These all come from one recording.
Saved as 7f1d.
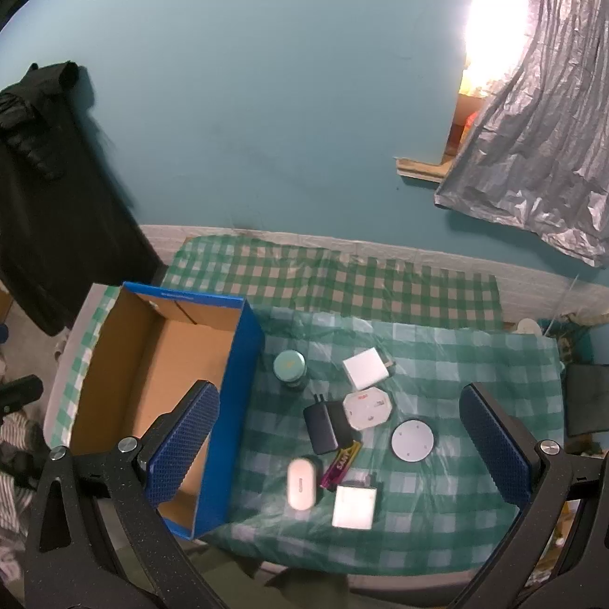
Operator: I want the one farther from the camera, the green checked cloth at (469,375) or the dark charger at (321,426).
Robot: green checked cloth
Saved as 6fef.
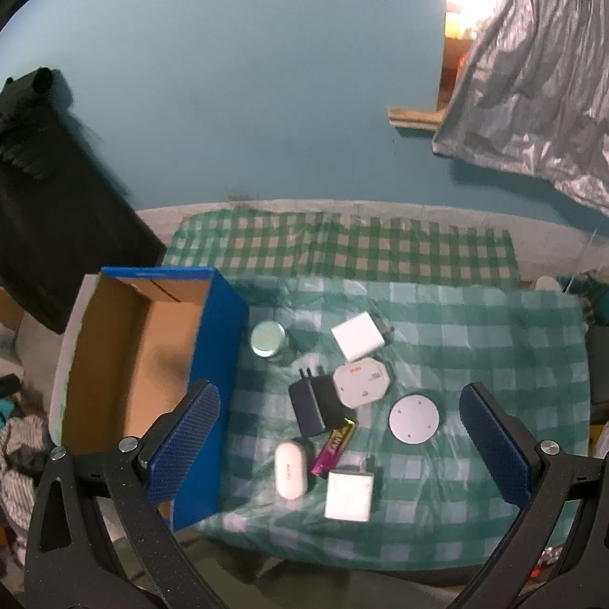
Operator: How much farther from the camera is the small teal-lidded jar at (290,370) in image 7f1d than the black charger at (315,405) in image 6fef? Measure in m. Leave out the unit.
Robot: 0.060
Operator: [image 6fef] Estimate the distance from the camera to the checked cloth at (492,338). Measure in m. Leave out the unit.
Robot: 0.349
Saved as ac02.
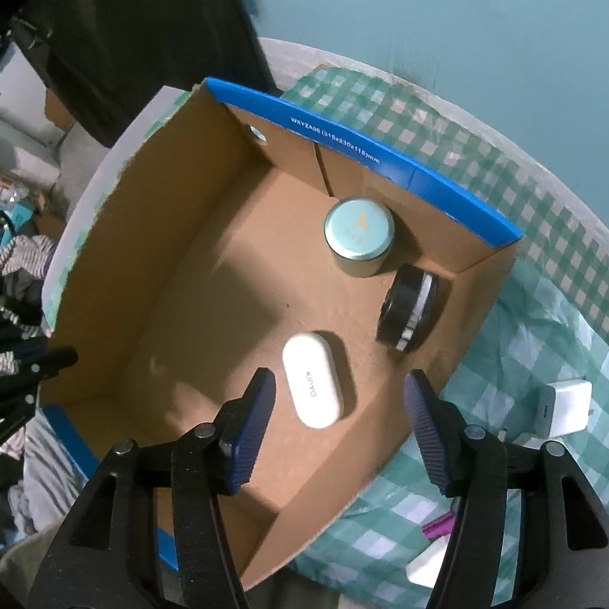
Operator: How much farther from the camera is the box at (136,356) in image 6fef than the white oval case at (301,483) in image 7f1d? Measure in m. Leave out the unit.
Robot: 0.074
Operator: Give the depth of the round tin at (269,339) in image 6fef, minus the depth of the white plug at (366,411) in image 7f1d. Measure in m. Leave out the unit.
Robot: -0.050
